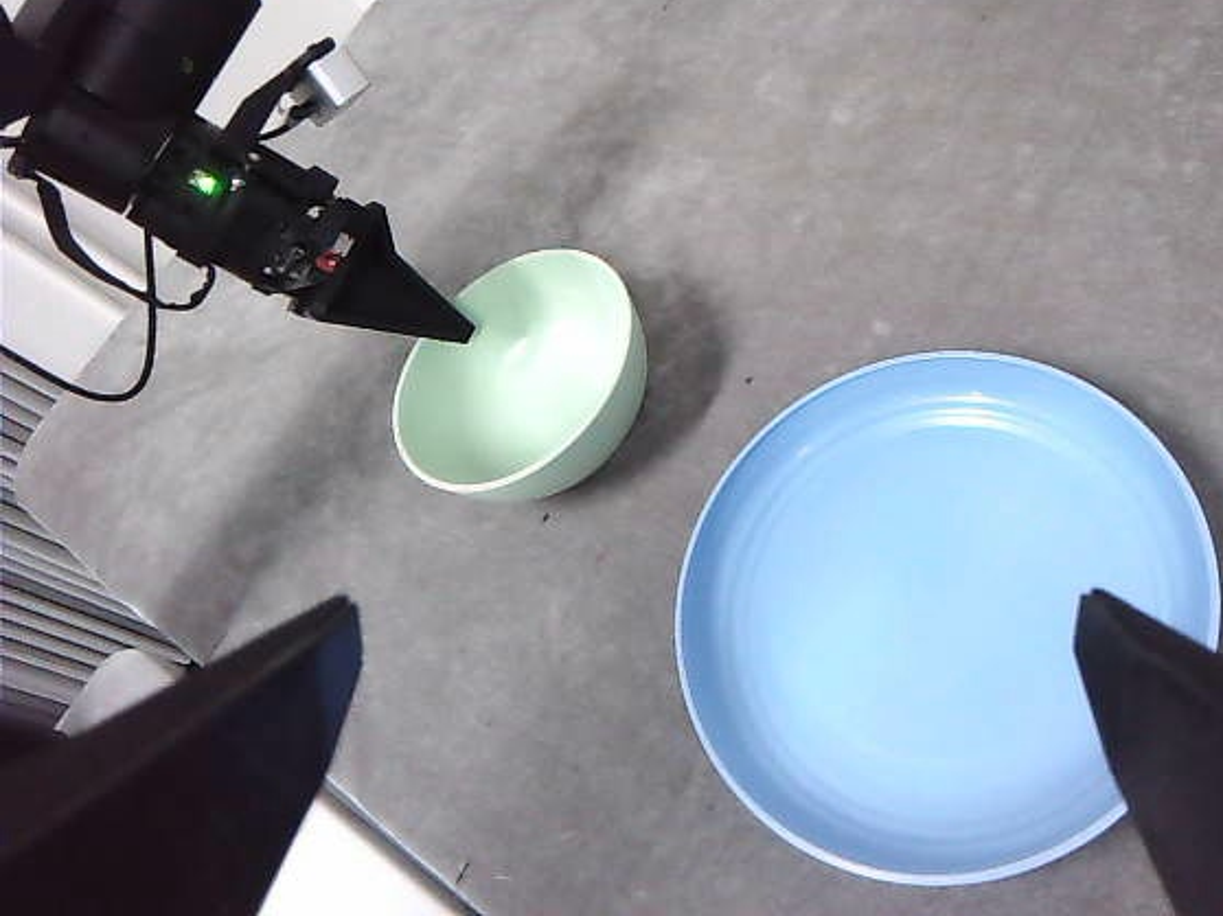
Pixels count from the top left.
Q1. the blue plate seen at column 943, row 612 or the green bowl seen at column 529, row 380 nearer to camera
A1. the blue plate

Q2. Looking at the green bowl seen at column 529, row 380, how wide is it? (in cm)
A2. I'd put it at 13.3 centimetres.

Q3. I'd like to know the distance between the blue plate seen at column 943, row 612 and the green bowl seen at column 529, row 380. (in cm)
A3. 25.8 centimetres or so.

